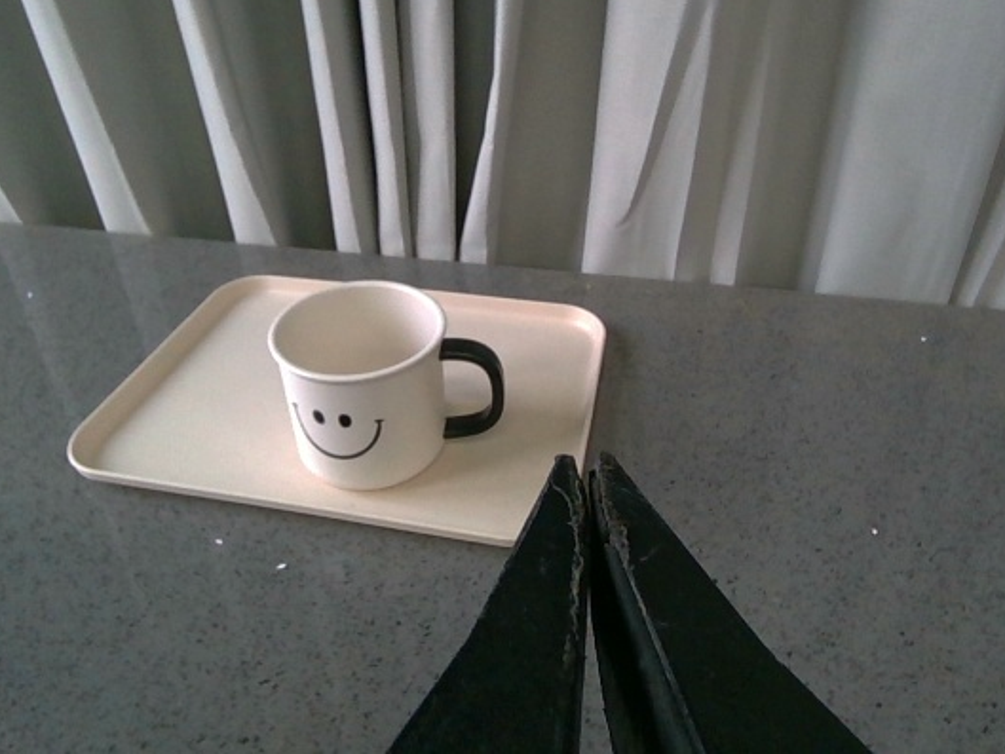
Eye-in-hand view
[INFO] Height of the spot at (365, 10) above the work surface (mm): 204
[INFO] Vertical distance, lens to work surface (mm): 318
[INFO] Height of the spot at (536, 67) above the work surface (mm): 164
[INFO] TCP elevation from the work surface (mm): 245
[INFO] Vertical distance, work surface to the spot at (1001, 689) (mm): 0
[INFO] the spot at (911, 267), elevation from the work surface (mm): 34
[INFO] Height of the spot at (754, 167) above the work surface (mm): 102
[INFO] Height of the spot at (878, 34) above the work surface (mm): 201
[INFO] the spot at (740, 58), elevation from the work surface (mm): 182
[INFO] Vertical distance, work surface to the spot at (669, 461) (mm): 0
